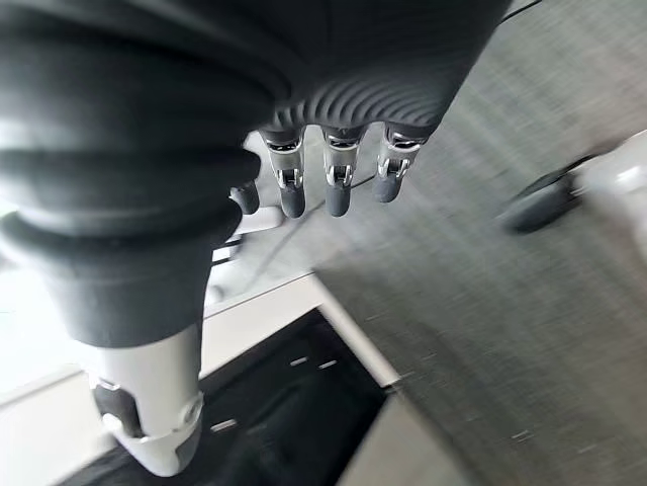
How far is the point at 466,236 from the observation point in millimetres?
653

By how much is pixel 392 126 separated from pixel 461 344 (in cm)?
70.0

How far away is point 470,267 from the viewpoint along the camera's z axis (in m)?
0.663

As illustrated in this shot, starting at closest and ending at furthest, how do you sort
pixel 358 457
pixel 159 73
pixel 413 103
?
pixel 159 73 < pixel 413 103 < pixel 358 457

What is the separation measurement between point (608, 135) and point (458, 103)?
24.1 centimetres

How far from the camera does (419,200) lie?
67.9 centimetres

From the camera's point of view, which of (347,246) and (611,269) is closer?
(611,269)

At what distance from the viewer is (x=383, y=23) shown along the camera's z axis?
6.2 cm

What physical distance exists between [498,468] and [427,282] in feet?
1.496

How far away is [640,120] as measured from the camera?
0.494 m

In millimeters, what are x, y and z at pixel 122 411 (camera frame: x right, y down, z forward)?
(-43, 35, 75)

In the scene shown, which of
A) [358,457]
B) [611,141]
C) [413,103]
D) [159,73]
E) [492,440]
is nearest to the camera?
[159,73]

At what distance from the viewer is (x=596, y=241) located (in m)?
0.559

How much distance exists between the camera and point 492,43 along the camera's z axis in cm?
56.2

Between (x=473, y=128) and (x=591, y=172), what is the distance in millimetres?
202

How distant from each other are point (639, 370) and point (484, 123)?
52.8cm

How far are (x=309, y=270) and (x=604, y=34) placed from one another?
705 millimetres

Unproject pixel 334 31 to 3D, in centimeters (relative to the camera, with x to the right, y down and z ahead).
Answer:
(0.5, -4.4, 6.2)

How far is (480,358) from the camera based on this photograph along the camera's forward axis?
695mm

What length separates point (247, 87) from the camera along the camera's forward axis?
0.205 feet

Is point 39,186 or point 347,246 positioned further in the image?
point 347,246

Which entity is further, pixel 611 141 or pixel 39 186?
pixel 611 141

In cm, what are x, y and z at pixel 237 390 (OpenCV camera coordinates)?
(-5.8, 10.6, 25.9)
